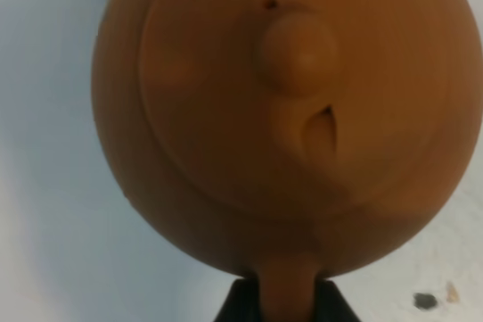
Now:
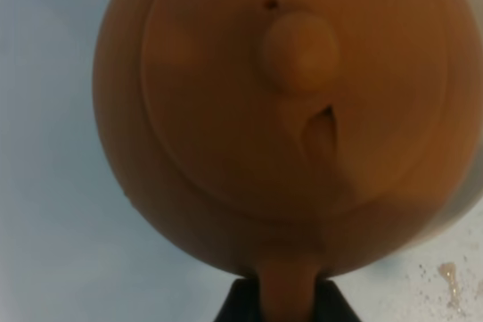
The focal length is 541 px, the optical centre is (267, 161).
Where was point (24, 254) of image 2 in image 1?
[22, 120]
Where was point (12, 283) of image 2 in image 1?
[13, 144]
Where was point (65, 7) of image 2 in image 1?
out of view
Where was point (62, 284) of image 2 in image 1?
[52, 143]
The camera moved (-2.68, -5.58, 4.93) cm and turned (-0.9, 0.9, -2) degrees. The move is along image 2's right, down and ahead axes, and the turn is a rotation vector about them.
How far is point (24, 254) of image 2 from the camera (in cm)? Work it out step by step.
Match in image 1: (22, 120)
Lens distortion: small
Corrected for the turn = (22, 120) rotated by (0.9, -0.9, 2) degrees = (13, 102)
Disparity in y = 102 - 254 = -152 px
Pixels from centre = 102 - 161 = -59 px
Depth = (focal length * move down - pixels from centre * move ahead) / disparity = (541 * (-5.58) - (-59) * 4.93) / (-152) = (-3018.78 - (-290.87)) / (-152) = -2727.91 / (-152) = 17.9 cm
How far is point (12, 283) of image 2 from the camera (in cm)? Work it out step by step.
Match in image 1: (13, 144)
Lens distortion: small
Corrected for the turn = (13, 144) rotated by (0.9, -0.9, 2) degrees = (3, 126)
Disparity in y = 126 - 283 = -157 px
Pixels from centre = 126 - 161 = -35 px
Depth = (focal length * move down - pixels from centre * move ahead) / disparity = (541 * (-5.58) - (-35) * 4.93) / (-157) = (-3018.78 - (-172.55)) / (-157) = -2846.23 / (-157) = 18.1 cm
